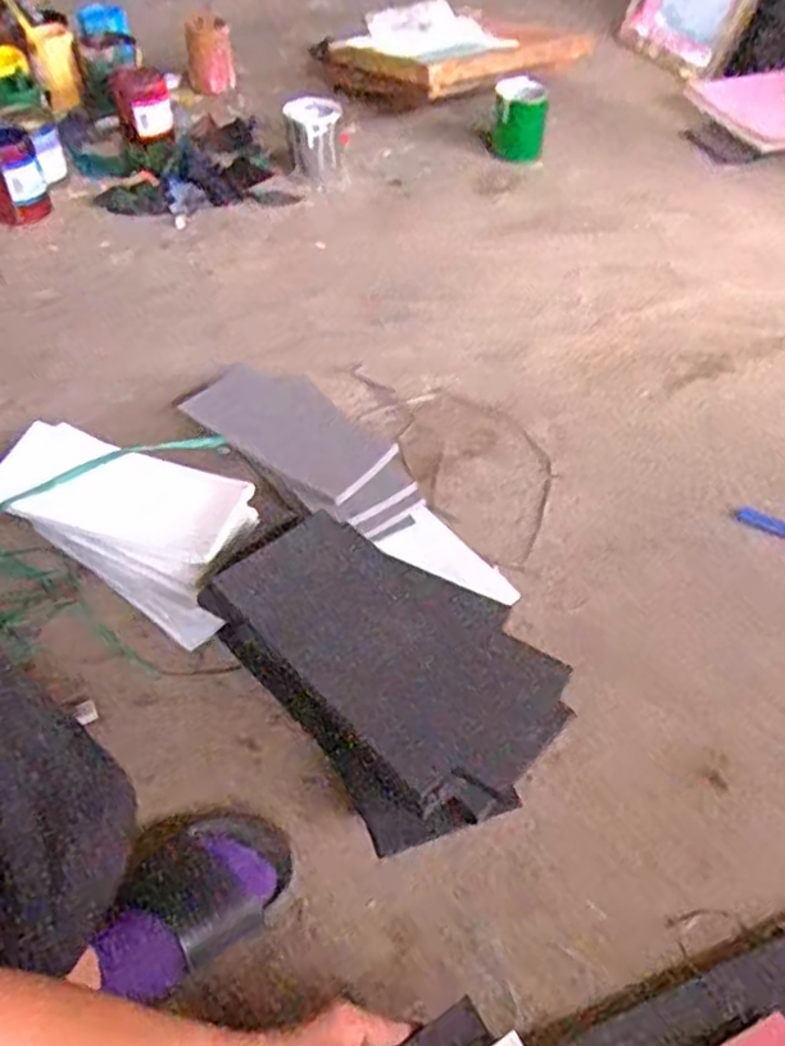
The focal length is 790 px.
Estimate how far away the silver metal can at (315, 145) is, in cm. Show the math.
Edges: (314, 96), (314, 184)
Real span ≈ 17.0 cm
Span in the image = 184 − 96 = 88 px
Distance = focal length × real span ÷ span in the image = 790 × 17.0 ÷ 88 = 152.6 cm
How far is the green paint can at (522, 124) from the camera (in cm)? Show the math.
Edges: (524, 75), (513, 163)
Real span ≈ 17.3 cm
Span in the image = √((524 − 513)² + (163 − 75)²) = 89 px
Distance = focal length × real span ÷ span in the image = 790 × 17.3 ÷ 89 = 153.6 cm
